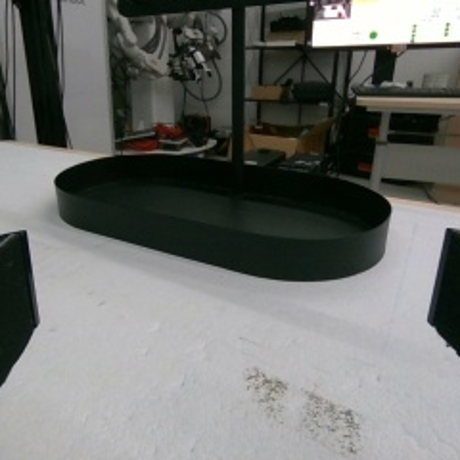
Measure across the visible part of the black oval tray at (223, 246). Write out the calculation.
Physical span ≈ 25.6 cm
Edge pixels: (56, 194), (385, 238)
Span in pixels = √((385 − 56)² + (238 − 194)²) = 332 px
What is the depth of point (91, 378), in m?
0.190
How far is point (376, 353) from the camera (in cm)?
20.3
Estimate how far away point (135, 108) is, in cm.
331.9
